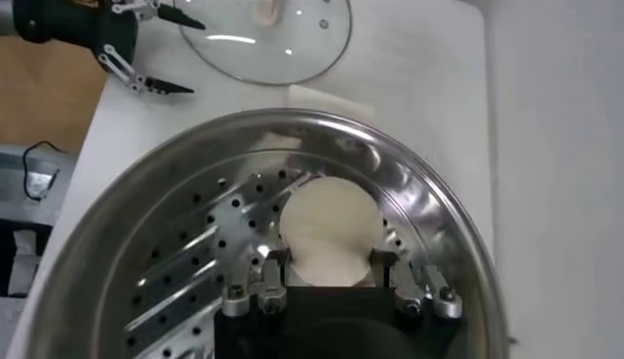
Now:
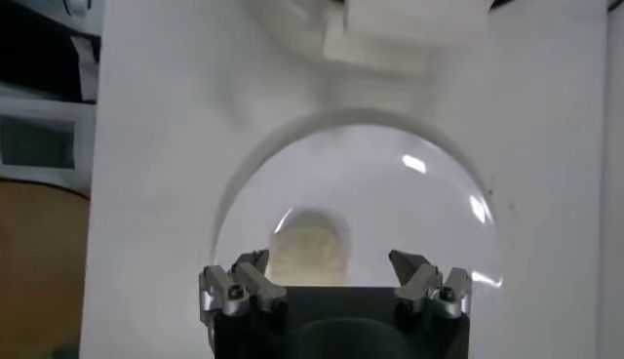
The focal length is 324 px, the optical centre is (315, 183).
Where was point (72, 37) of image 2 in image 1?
[15, 232]
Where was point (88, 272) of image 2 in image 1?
out of view
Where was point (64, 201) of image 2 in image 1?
out of view
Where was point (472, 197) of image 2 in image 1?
out of view
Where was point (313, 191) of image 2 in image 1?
out of view
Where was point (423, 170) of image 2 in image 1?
out of view
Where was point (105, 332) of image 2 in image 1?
out of view
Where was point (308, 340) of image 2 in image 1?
on the gripper
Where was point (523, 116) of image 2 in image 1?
out of view
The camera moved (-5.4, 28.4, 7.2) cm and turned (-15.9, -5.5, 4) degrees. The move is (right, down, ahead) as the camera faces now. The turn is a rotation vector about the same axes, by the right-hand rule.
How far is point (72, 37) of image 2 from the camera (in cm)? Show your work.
In image 1: (15, 232)
Lens distortion: small
With the camera's turn undone = (15, 232) rotated by (15.9, 5.5, -4) degrees = (72, 159)
Parallax in y = 159 − 37 = 122 px
Pixels from centre = 159 − 183 = -24 px
Depth = (focal length × move down − pixels from centre × move ahead) ÷ parallax = (324 × 28.4 − (-24) × 7.2) ÷ 122 = (9201.6 − (-172.8)) ÷ 122 = 9374.4 ÷ 122 = 76.8 cm
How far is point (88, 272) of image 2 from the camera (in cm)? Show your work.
In image 1: out of view, so can't triangulate
Depth by eye ≈ 32.7 cm
